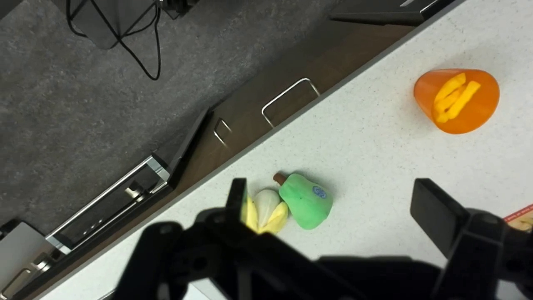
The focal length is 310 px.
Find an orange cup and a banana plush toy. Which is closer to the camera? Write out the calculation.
Orange cup: pixel (478, 110), depth: about 37.1 cm
Banana plush toy: pixel (266, 205), depth: about 46.5 cm
Comparison: 37.1 < 46.5
Closer: orange cup
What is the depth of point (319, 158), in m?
0.475
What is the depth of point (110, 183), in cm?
155.4
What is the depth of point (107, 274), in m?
0.577
